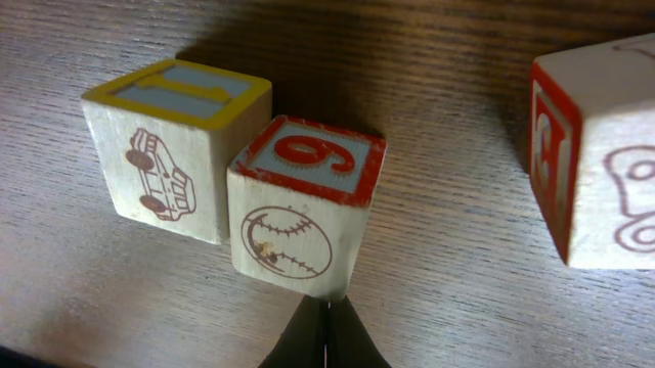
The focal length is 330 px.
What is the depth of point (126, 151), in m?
0.068
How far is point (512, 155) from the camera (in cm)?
7.8
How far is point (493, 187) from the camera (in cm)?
8.4
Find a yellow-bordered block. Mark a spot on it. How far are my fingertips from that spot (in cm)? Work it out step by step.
Where the fingertips would meet: pixel (323, 304), depth ≈ 9.5 cm
Yellow-bordered block: pixel (176, 113), depth ≈ 6.4 cm
Ahead = object depth - fingertip depth = 6.4 - 9.5 = -3.1 cm
Right of the fingertips ≈ -2.9 cm
Down from the fingertips ≈ -4.8 cm
Distance = √(ahead² + right² + down²) = √((-3.1)² + (-2.9)² + (-4.8)²) = 6.4 cm
